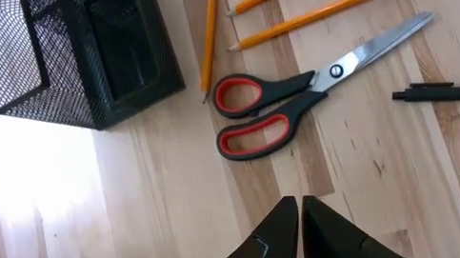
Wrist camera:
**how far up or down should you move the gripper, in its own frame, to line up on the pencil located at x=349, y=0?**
Up by 9 cm.

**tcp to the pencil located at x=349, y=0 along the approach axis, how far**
17 cm.

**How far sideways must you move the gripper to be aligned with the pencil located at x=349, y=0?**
Right by 5 cm.

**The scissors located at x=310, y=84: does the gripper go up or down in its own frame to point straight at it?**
Up.

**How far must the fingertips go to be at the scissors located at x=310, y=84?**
16 cm.

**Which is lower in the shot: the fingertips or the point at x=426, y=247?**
The point at x=426, y=247.

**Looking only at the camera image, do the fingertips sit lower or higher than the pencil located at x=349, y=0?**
Lower.

